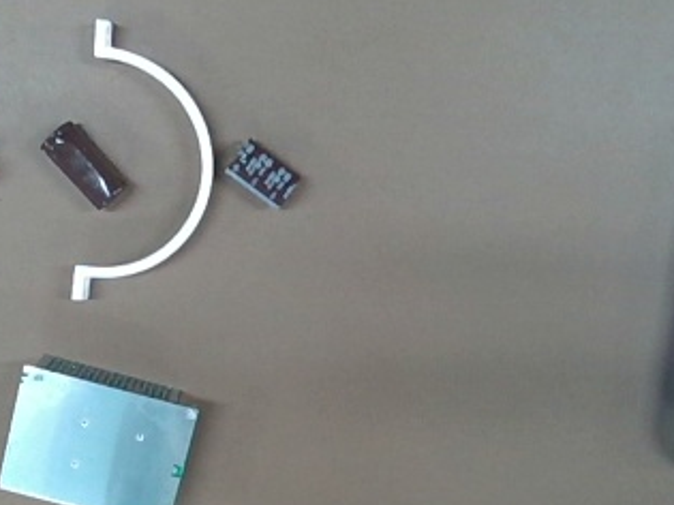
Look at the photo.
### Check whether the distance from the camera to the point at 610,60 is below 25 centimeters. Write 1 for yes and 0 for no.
0

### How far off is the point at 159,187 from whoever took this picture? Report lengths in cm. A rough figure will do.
Depth: 60 centimeters.

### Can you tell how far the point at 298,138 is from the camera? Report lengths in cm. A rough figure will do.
It's roughly 61 centimeters from the lens.

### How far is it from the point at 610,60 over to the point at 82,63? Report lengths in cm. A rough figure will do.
Looks like 38 centimeters.

